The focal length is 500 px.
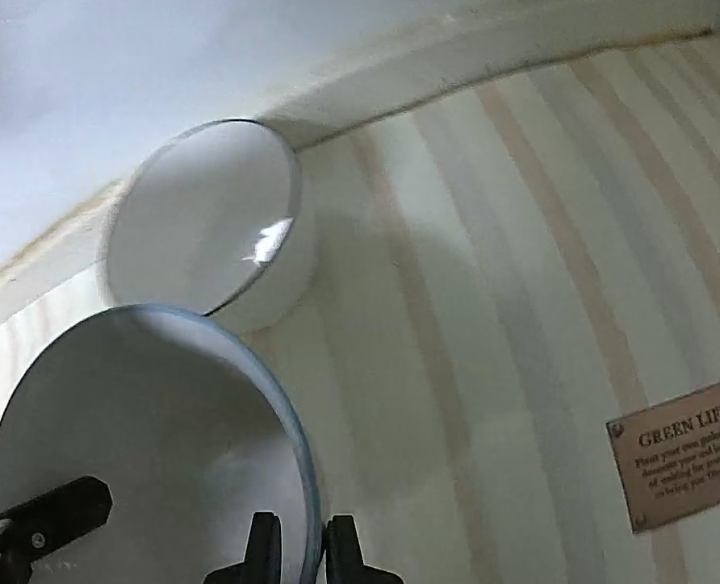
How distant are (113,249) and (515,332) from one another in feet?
0.682

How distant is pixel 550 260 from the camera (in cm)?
22.5

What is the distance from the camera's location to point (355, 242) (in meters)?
0.260

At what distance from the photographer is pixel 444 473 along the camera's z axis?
0.669 feet

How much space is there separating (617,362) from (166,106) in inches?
10.21

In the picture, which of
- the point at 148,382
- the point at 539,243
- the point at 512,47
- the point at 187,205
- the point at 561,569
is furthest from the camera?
the point at 187,205

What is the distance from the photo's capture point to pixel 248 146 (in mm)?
277

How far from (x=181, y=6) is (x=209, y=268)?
0.153 metres

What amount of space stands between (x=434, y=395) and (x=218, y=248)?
15.4cm

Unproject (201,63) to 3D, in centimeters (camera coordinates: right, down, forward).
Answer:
(-7.7, -12.4, 23.3)

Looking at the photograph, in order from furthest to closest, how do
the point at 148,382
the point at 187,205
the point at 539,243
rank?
the point at 187,205 → the point at 539,243 → the point at 148,382

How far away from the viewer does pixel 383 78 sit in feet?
0.862

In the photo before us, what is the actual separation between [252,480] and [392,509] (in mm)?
81

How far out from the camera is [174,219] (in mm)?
292

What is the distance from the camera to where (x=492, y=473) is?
197mm

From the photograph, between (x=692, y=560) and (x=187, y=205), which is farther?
(x=187, y=205)

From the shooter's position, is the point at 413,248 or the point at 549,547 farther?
the point at 413,248

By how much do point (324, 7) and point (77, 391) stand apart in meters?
0.210

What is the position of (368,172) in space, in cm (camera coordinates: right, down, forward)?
(0.6, -6.7, 27.4)

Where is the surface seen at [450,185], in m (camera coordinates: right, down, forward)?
(0.047, -0.056, 0.255)

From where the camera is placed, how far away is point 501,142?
0.256 m

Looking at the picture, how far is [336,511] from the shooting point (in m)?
0.214

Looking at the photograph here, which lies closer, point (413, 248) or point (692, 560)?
point (692, 560)
